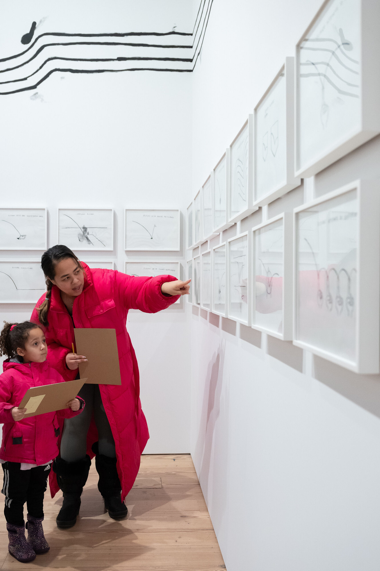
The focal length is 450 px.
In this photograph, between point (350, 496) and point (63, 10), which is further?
point (63, 10)

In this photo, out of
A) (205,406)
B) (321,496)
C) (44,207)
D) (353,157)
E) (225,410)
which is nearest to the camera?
(353,157)

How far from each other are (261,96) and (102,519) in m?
2.10

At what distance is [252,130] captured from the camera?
123cm

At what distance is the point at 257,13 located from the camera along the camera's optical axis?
4.18ft

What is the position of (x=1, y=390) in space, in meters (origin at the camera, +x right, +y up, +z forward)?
(-0.76, -0.42, 1.80)

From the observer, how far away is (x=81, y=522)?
7.35ft

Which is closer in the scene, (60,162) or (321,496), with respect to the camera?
(321,496)

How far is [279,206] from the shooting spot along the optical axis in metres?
1.05

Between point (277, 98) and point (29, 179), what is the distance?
246cm

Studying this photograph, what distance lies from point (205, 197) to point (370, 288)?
167cm

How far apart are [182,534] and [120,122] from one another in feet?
8.30

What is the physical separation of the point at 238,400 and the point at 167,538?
964mm

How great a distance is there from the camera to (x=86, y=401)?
2.27m

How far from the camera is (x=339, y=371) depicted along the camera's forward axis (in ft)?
2.40

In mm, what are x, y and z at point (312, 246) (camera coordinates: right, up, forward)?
(210, 67, 763)

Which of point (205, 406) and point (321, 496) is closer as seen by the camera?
point (321, 496)

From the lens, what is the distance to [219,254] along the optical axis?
1.73 meters

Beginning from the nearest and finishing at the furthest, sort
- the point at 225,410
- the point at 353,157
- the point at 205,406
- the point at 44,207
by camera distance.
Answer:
the point at 353,157 < the point at 225,410 < the point at 205,406 < the point at 44,207

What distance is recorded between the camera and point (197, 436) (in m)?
2.75

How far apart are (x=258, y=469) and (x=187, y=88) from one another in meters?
2.65

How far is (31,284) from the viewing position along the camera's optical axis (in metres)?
3.04

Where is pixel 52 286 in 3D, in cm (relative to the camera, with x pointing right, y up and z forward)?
(-65, 0, 211)
